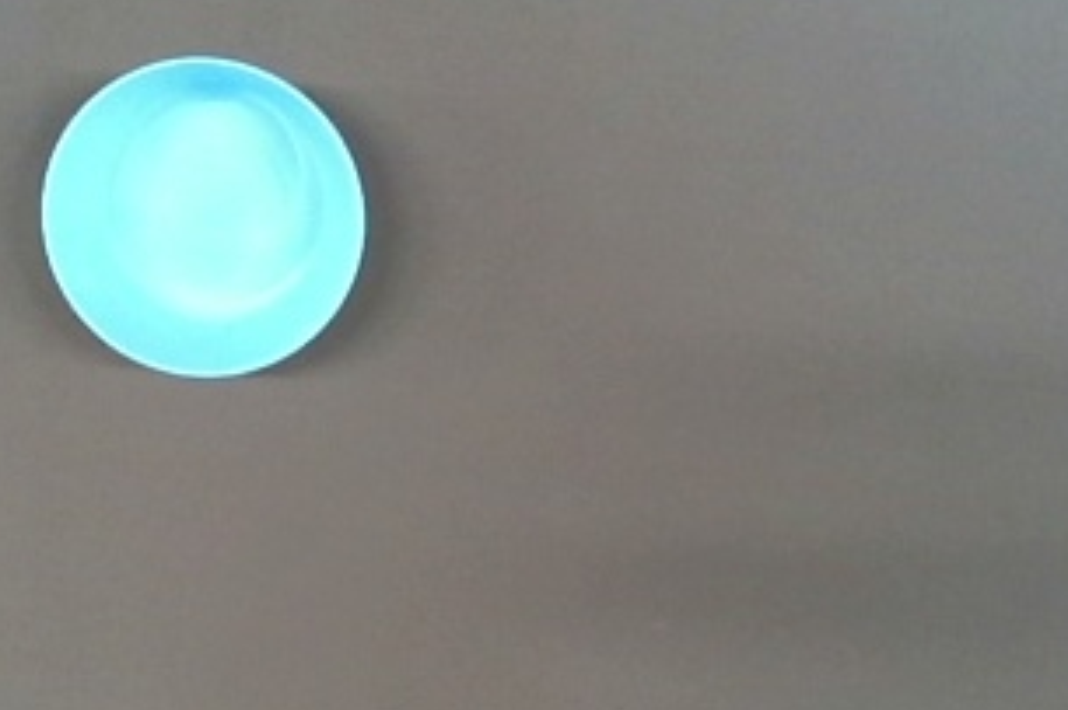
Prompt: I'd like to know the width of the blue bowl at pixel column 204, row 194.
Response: 12.0 centimetres.

